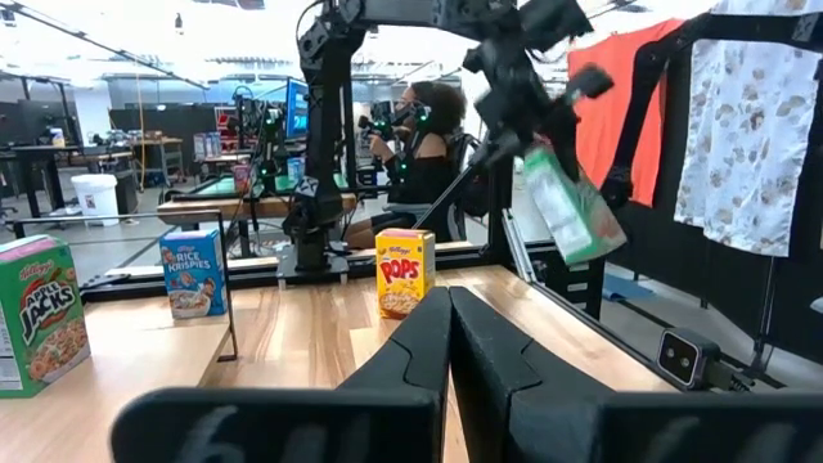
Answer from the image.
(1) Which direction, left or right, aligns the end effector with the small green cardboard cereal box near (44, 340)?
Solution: left
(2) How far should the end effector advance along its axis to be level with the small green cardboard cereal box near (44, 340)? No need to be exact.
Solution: approx. 21 centimetres
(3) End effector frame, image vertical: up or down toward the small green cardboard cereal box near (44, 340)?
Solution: down
